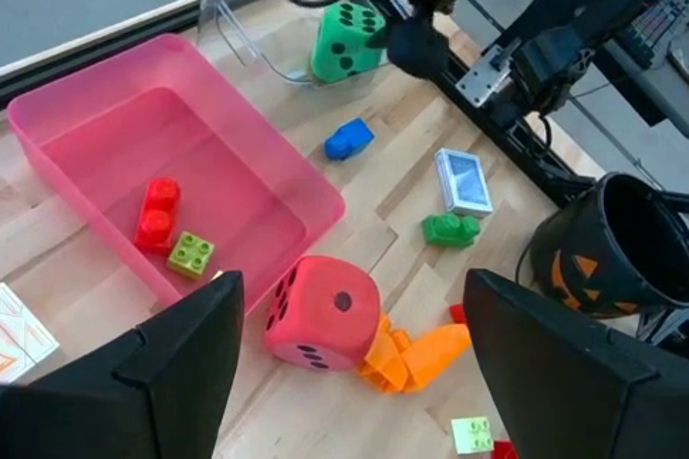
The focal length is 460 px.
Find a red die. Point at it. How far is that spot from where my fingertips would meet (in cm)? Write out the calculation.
Where the fingertips would meet: at (359, 287), depth: about 11.0 cm
Red die: at (323, 319), depth: about 37.7 cm
Ahead = object depth - fingertip depth = 37.7 - 11.0 = 26.7 cm
Right of the fingertips: about -0.5 cm
Down from the fingertips: about 7.2 cm
Straight-line distance = sqrt(ahead^2 + right^2 + down^2) = sqrt(26.7^2 + (-0.5)^2 + 7.2^2) = 27.7 cm
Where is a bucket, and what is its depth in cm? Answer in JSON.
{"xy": [617, 262], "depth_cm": 51.0}
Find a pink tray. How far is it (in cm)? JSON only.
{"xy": [144, 118], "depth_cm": 48.0}
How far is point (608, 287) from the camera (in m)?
0.532
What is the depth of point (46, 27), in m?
1.440
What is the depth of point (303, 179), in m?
0.472
